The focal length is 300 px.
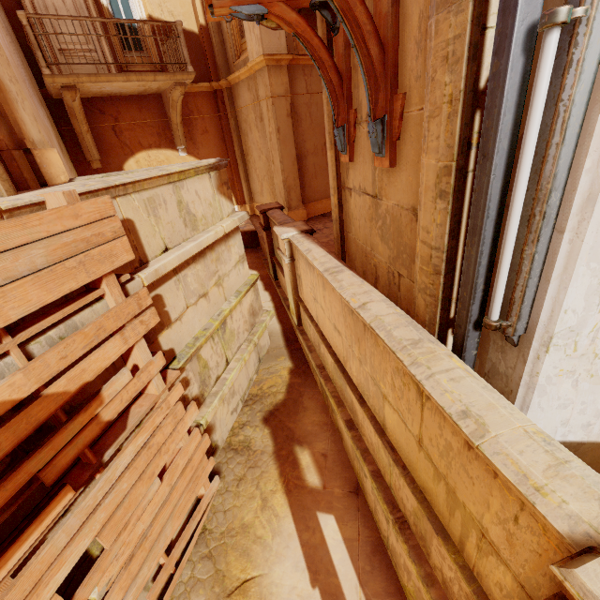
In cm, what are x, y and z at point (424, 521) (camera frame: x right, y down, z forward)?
(98, 175, 236)

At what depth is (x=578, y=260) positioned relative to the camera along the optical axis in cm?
152

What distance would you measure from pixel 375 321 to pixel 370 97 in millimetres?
1771

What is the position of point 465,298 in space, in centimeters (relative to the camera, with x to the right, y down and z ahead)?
(105, -1, 191)

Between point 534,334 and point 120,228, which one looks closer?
point 534,334

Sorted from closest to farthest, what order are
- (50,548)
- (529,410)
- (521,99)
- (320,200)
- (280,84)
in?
(521,99), (529,410), (50,548), (280,84), (320,200)

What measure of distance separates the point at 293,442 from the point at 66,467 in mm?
3227

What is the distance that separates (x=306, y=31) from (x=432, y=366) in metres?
3.26

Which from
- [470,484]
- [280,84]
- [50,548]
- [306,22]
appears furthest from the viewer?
[280,84]

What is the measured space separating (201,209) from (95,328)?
2.47 meters

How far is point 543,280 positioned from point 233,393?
15.5ft

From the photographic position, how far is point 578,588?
953 mm

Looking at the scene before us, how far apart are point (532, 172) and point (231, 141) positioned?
38.7 feet

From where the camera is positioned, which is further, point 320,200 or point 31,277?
point 320,200

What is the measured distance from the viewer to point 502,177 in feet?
5.05

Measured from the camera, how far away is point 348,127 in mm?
3258

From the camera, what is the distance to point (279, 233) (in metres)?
5.00

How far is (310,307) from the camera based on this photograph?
4.76 m

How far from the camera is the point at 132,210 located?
10.6 ft

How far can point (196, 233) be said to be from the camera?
14.1 feet

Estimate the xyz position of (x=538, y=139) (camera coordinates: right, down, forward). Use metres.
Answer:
(1.13, -0.76, 1.43)

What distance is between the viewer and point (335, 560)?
11.9 feet

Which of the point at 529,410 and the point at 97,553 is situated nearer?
the point at 529,410
